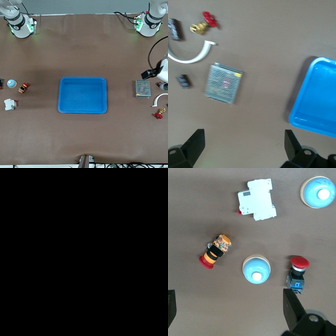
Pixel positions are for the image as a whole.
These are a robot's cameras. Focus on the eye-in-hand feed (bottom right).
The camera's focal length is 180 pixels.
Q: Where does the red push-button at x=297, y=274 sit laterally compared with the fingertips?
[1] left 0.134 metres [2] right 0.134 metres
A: 2
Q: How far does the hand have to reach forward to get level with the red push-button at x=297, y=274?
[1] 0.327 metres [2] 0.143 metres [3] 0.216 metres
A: 3
